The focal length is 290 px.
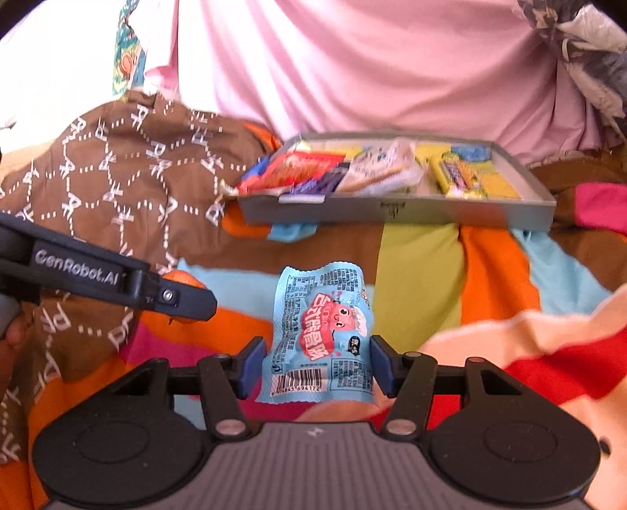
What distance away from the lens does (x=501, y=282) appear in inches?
8.06

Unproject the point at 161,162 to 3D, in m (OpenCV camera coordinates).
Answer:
(-0.199, -0.141, 0.315)

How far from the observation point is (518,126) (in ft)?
1.227

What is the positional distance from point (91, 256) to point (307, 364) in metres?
0.099

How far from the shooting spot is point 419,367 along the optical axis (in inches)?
3.35

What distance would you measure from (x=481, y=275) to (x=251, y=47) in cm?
53.1

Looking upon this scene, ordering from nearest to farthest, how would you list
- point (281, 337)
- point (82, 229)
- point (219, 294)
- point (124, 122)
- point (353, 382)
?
point (353, 382), point (281, 337), point (219, 294), point (82, 229), point (124, 122)

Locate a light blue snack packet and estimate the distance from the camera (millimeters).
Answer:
[323, 334], 134 millimeters

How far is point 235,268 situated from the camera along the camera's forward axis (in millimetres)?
268

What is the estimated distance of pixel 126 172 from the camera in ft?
1.022

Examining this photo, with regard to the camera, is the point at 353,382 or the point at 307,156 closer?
the point at 353,382

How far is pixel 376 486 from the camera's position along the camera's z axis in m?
0.040

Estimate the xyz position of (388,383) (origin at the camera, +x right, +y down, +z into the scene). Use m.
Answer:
(0.025, 0.038, 0.094)

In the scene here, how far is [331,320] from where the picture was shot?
0.454ft

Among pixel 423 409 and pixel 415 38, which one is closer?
pixel 423 409

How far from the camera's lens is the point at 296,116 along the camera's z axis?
472 mm

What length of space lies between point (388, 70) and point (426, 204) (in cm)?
31.5

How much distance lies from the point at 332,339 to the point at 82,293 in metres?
0.106
